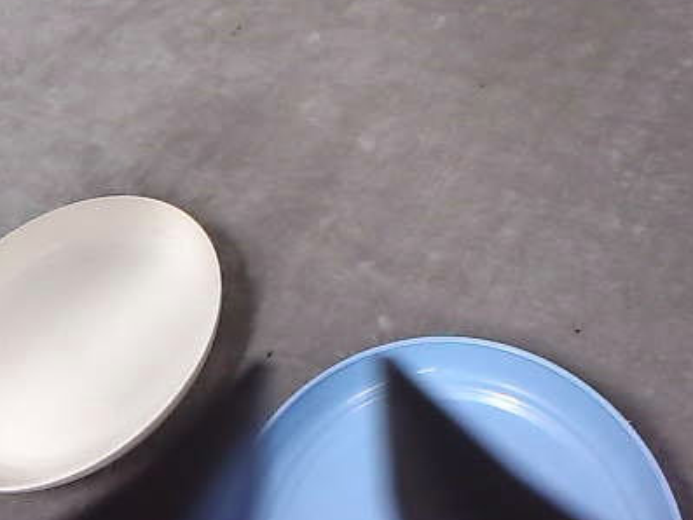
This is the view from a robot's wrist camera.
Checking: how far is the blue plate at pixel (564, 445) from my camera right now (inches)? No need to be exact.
15 in
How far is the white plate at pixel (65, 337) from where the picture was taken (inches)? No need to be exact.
19 in
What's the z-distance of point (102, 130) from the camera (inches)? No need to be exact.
24 in
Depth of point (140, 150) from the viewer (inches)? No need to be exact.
23 in
